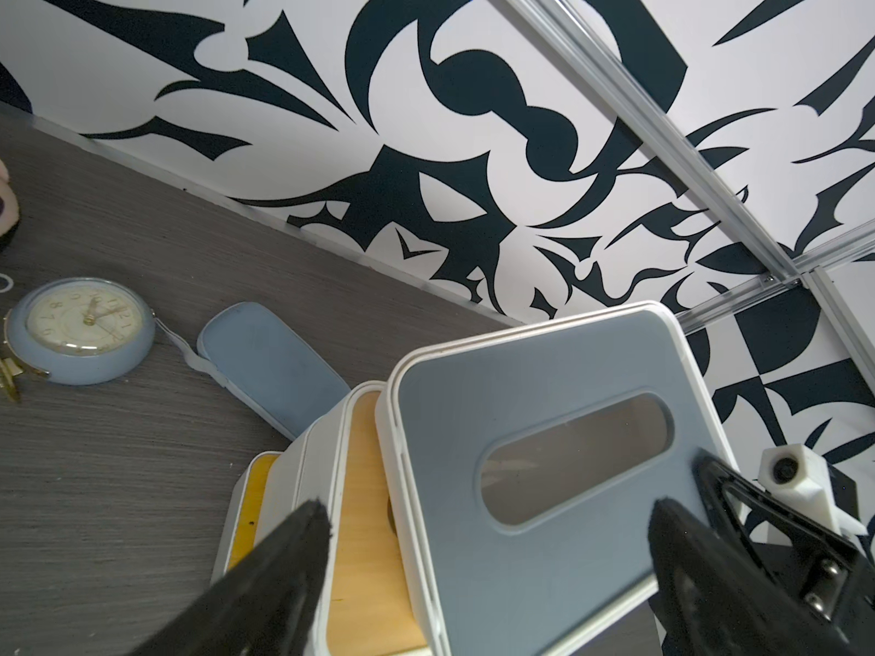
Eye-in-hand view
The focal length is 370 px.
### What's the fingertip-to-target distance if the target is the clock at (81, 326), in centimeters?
Around 40.2 cm.

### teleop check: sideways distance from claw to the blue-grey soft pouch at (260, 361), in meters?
Left: 0.240 m.

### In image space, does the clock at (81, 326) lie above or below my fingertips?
Above.

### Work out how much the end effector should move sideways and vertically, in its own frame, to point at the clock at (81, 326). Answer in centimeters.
Left: 33.8 cm / down: 5.9 cm.

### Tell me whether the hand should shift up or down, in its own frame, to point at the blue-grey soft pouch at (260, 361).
Down.

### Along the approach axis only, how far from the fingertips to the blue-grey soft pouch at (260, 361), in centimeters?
Around 26.9 cm.

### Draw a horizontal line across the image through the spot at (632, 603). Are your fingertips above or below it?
Above.

